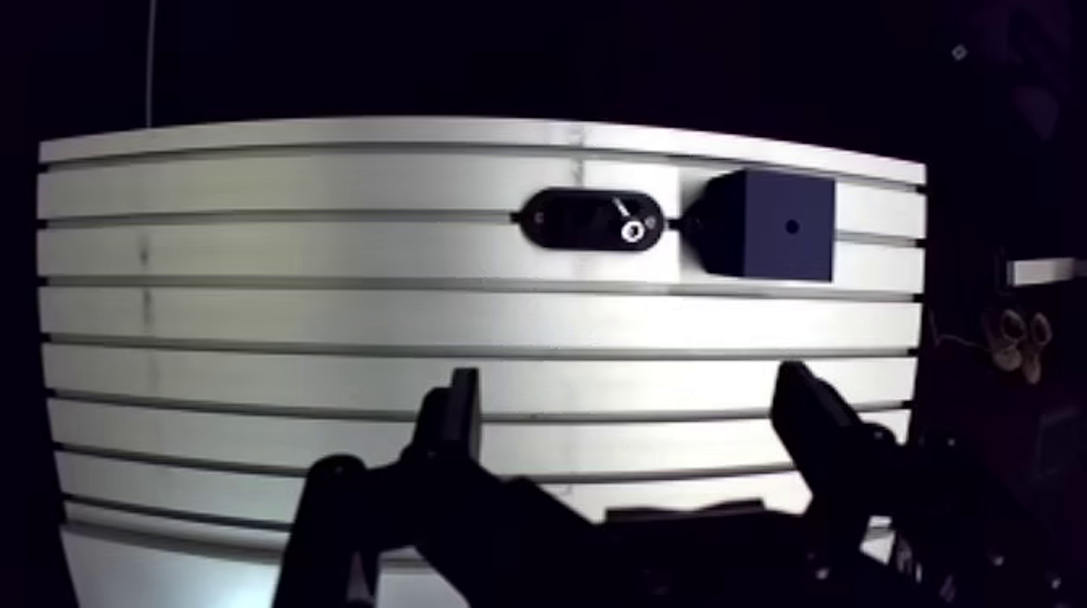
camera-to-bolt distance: 449 mm
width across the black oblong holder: 44 mm
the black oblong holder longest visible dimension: 117 mm
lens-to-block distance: 397 mm
